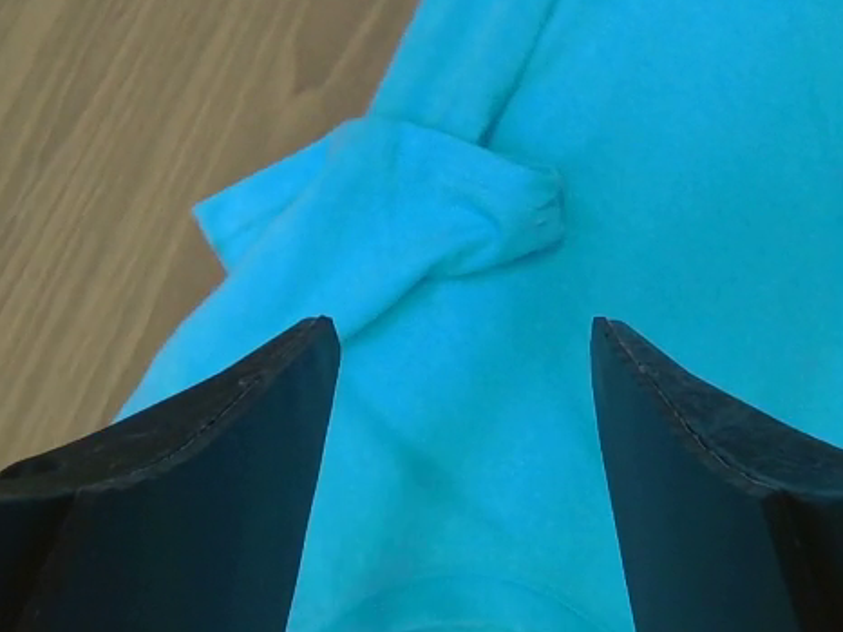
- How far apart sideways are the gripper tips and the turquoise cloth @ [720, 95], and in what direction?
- 9.2 cm to the right
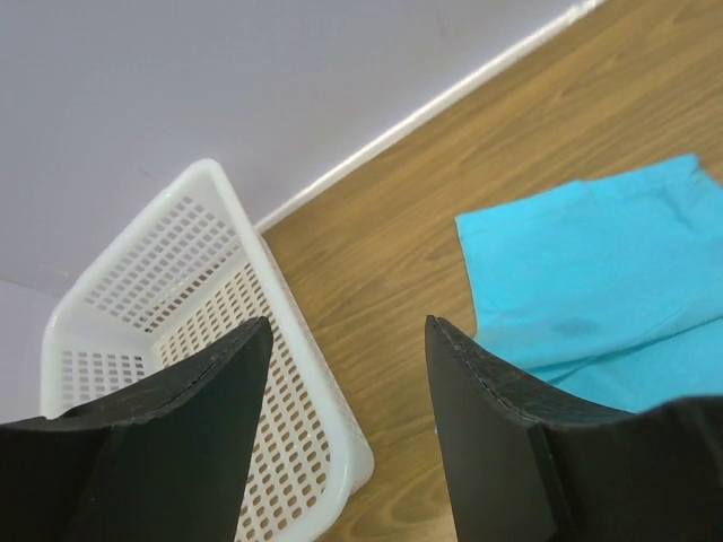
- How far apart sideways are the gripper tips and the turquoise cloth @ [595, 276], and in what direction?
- 16.3 cm to the right
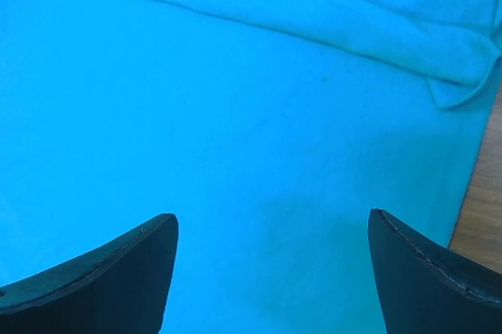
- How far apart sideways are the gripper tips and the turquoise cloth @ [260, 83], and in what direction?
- 1.0 cm to the left
